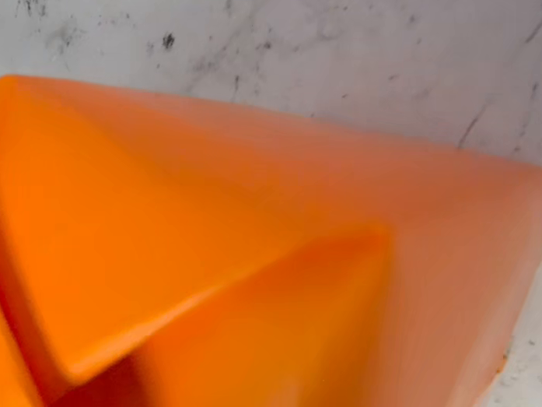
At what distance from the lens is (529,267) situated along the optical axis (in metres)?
0.17

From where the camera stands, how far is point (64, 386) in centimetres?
7.5

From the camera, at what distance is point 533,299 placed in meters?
0.18

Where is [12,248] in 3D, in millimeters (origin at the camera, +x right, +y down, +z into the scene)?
(-43, 7, 81)

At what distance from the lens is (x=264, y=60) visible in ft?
0.71

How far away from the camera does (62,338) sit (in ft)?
0.25

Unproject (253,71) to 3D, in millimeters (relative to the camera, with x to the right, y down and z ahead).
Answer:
(-9, -47, 217)

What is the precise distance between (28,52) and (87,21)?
49mm

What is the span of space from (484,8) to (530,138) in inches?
1.46

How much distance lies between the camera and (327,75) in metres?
0.20

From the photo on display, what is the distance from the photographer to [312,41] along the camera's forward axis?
0.21 metres

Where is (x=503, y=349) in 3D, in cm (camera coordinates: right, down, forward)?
(6.4, 4.2, 18.2)

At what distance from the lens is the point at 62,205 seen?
0.08m

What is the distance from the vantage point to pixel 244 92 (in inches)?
8.65
